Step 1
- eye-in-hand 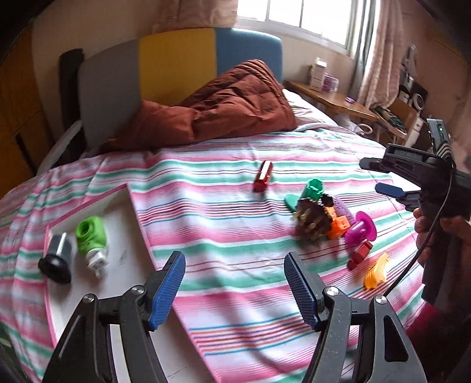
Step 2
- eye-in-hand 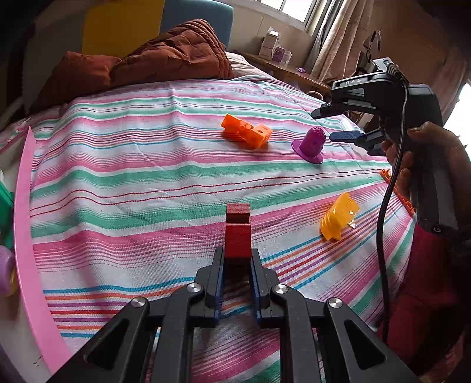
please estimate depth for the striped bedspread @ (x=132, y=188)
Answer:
It's roughly 13.7 cm from the lens.
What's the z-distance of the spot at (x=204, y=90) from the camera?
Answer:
I'd say 30.7 cm.
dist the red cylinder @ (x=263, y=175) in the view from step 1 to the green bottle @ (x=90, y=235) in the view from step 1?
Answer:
Roughly 28.3 cm in a straight line.
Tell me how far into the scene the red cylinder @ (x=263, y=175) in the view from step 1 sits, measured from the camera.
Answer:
It's about 30.2 cm away.
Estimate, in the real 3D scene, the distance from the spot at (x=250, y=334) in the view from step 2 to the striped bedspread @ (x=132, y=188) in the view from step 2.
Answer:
Best guess: 14.3 cm.
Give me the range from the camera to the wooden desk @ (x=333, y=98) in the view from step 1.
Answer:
Looks like 85.7 cm.
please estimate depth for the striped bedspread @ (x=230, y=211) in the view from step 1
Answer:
Its depth is about 27.3 cm.
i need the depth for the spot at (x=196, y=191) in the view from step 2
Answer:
It's 15.4 cm away.
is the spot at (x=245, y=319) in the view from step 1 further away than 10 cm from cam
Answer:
Yes
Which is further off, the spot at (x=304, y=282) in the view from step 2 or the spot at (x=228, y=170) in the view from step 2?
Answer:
The more distant is the spot at (x=228, y=170) in the view from step 2.
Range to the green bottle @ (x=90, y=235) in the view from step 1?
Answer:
It's roughly 18.0 cm from the lens.
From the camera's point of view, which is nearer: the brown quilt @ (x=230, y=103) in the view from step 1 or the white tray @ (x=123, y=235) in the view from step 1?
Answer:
The white tray, I think.
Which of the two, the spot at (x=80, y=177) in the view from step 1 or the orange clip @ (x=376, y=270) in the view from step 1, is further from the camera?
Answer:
The spot at (x=80, y=177) in the view from step 1, it's more distant.
